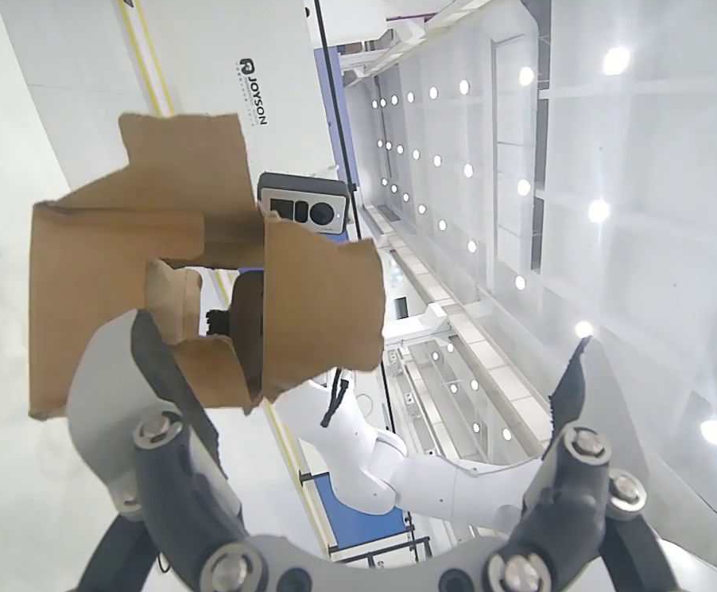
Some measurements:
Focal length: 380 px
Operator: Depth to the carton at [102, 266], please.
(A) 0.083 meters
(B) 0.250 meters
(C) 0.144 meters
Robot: C
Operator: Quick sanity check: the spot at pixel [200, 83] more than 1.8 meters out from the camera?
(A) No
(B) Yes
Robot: B
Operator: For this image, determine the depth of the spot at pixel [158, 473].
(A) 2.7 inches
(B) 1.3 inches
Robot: A
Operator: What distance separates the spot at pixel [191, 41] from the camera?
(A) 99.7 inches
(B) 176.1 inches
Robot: A
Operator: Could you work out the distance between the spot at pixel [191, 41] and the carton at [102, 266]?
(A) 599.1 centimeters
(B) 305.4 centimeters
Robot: B
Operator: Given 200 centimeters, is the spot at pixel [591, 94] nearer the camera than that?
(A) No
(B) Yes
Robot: A
